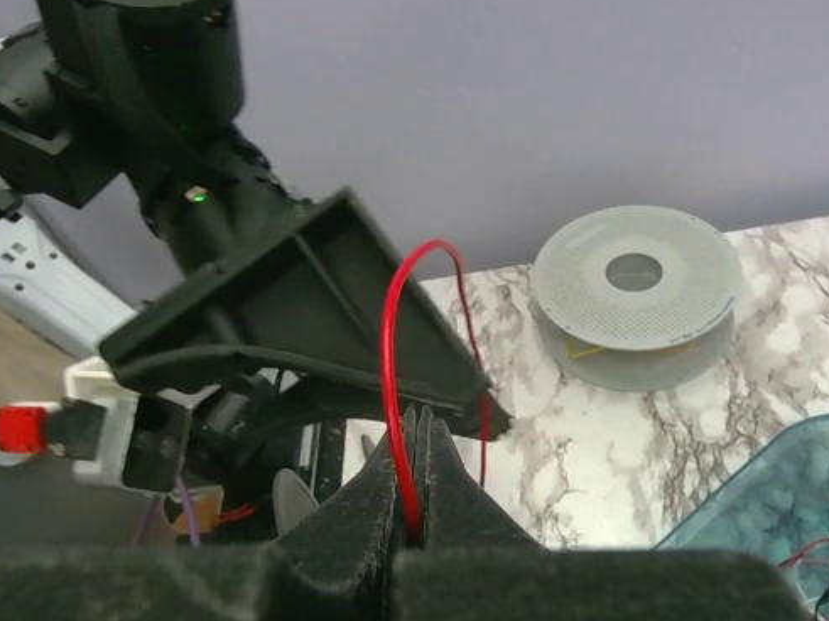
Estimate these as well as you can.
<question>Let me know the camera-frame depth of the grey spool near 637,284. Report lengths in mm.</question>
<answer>~654 millimeters</answer>
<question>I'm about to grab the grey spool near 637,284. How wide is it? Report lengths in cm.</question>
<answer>~18.4 centimeters</answer>
